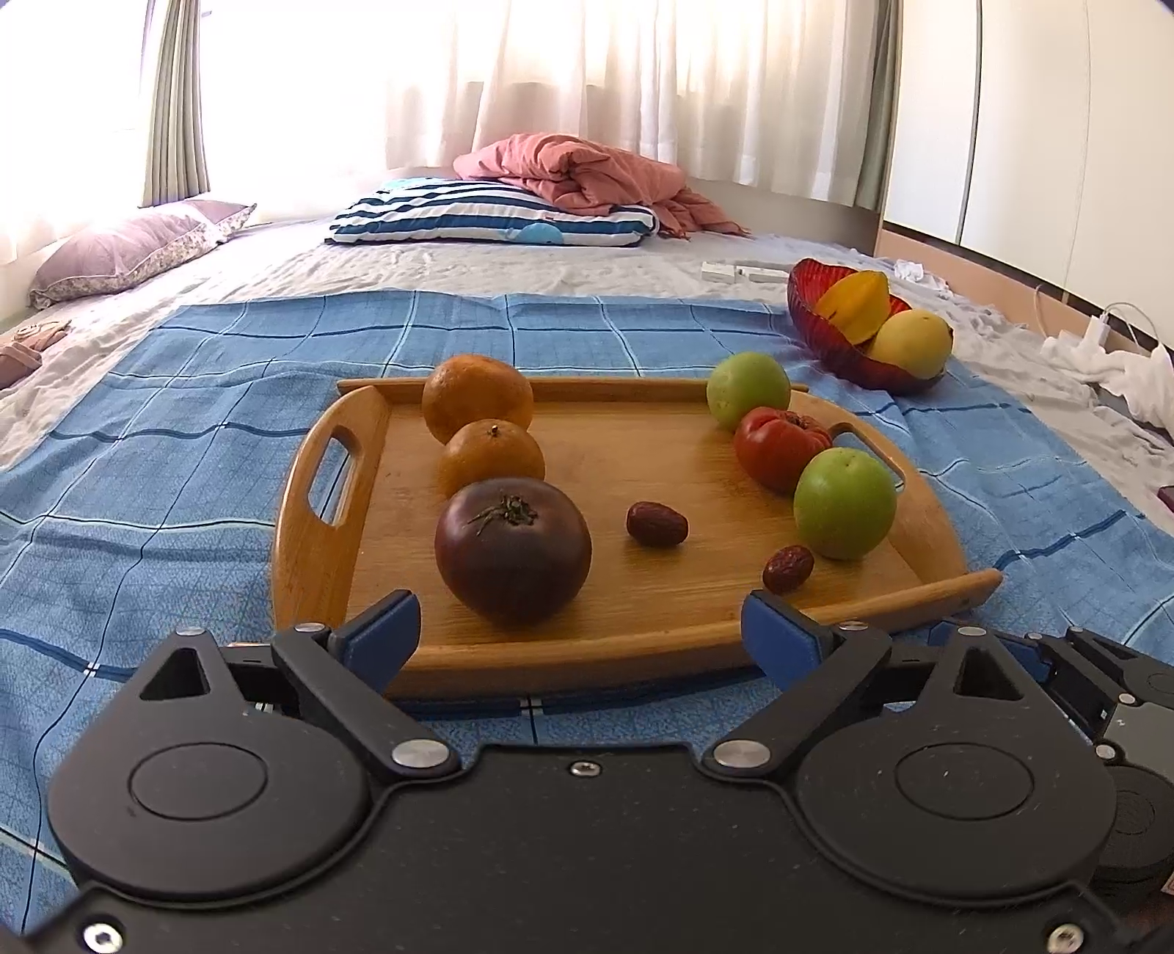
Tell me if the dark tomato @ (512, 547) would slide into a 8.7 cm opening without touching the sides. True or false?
True
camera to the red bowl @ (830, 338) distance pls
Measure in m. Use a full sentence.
The estimated depth of the red bowl @ (830, 338) from the camera is 0.513 m.
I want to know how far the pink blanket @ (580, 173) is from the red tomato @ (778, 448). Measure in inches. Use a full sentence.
Taking depth into account, the pink blanket @ (580, 173) and the red tomato @ (778, 448) are 36.6 in apart.
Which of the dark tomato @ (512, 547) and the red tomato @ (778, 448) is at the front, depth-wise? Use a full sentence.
Of the red tomato @ (778, 448) and the dark tomato @ (512, 547), the one nearer the lens is the dark tomato.
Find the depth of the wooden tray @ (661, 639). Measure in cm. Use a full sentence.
The wooden tray @ (661, 639) is at a depth of 19.7 cm.
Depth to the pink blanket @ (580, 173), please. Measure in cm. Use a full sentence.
The depth of the pink blanket @ (580, 173) is 101.5 cm.
